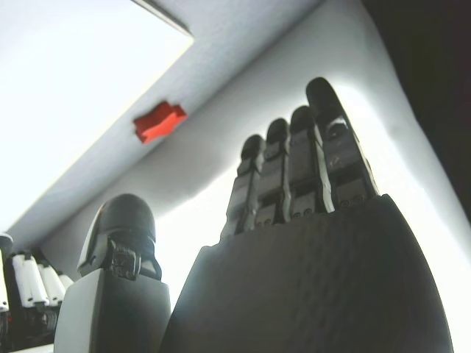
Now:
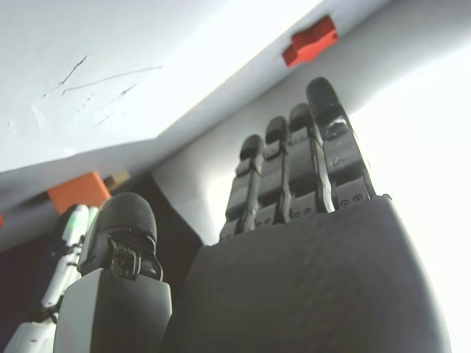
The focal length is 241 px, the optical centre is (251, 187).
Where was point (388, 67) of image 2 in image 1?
[245, 131]
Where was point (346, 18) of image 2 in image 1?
[193, 97]
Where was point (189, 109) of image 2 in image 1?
[40, 196]
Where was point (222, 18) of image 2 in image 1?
[9, 140]
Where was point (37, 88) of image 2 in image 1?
out of view
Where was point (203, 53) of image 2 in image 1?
[11, 163]
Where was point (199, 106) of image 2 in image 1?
[55, 189]
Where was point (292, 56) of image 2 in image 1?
[143, 135]
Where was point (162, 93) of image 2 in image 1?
out of view
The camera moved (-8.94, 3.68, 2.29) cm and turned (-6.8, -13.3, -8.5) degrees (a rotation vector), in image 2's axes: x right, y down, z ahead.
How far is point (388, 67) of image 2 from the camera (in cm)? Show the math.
Same point in image 1: (245, 131)
Lens distortion: small
With the camera's turn undone = (245, 131) rotated by (6.8, 13.3, 8.5) degrees = (314, 102)
Shift in x = 314 - 388 = -74 px
Pixels from centre = 314 - 251 = 63 px
Depth = (focal length * move right - pixels from centre * move ahead) / shift = (241 * (-8.94) - 63 * 2.29) / (-74) = (-2154.54 - 144.27) / (-74) = -2298.81 / (-74) = 31.1 cm
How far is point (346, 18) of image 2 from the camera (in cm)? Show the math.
Same point in image 1: (193, 97)
Lens distortion: small
With the camera's turn undone = (193, 97) rotated by (6.8, 13.3, 8.5) degrees = (265, 61)
Shift in x = 265 - 346 = -81 px
Pixels from centre = 265 - 251 = 14 px
Depth = (focal length * move right - pixels from centre * move ahead) / shift = (241 * (-8.94) - 14 * 2.29) / (-81) = (-2154.54 - 32.06) / (-81) = -2186.6 / (-81) = 27.0 cm
